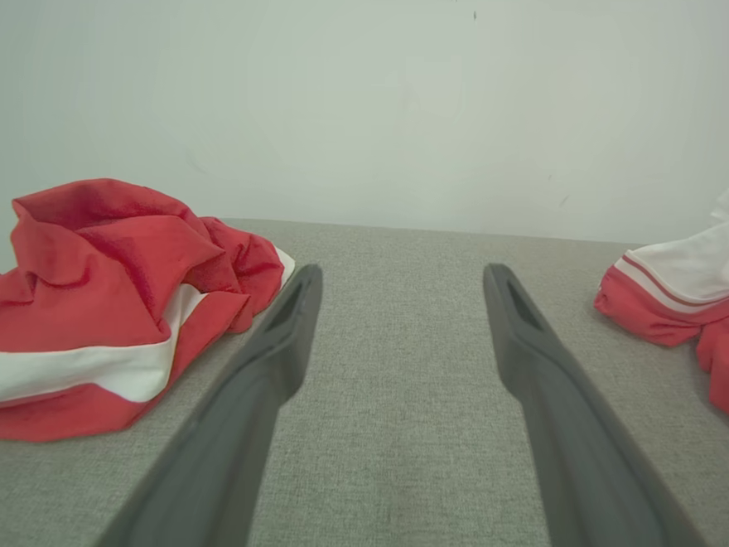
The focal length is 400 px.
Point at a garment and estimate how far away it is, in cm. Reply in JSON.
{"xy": [42, 350], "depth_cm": 19.7}
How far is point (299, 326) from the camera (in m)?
0.088
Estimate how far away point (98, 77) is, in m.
0.559
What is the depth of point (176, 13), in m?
0.526
